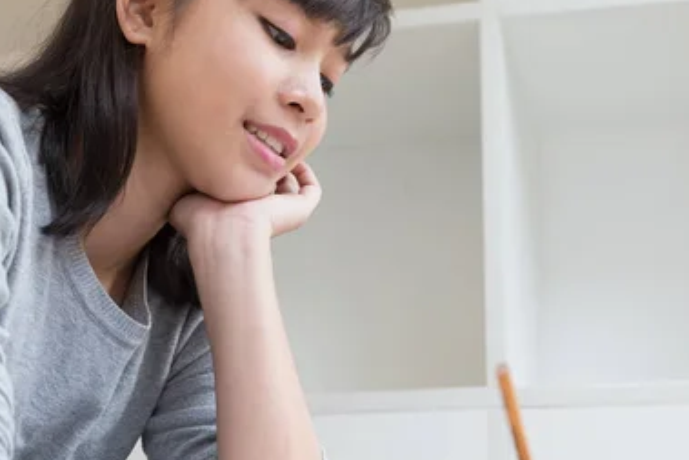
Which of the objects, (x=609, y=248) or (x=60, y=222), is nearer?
(x=60, y=222)

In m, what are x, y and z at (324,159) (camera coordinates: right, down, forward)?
(-0.03, -0.10, 1.97)

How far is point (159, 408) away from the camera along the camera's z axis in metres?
1.17

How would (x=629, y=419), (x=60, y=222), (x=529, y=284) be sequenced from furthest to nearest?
(x=529, y=284) → (x=629, y=419) → (x=60, y=222)

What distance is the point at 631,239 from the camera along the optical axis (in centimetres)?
186

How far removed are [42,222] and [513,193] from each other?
0.79 meters

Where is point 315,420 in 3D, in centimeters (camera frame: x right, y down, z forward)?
(-3, 21, 152)

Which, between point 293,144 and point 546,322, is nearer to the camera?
point 293,144

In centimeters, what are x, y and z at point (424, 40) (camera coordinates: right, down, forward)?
(10, -23, 169)

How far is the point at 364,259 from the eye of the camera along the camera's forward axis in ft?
6.28

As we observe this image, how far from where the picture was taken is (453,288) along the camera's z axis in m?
1.87

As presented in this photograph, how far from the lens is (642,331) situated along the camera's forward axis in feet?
5.97

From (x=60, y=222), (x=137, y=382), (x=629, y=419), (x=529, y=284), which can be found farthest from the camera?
(x=529, y=284)

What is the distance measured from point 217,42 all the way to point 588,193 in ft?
3.21

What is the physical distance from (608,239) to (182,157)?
0.95 meters

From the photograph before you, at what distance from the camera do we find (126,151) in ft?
3.33

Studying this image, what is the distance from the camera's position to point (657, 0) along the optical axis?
161 cm

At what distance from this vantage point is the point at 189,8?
1033 millimetres

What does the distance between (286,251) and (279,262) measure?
0.06 feet

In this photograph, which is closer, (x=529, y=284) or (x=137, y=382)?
(x=137, y=382)

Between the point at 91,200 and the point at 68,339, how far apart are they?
114 mm

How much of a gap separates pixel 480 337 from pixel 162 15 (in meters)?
0.91

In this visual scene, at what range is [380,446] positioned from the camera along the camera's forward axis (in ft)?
4.94
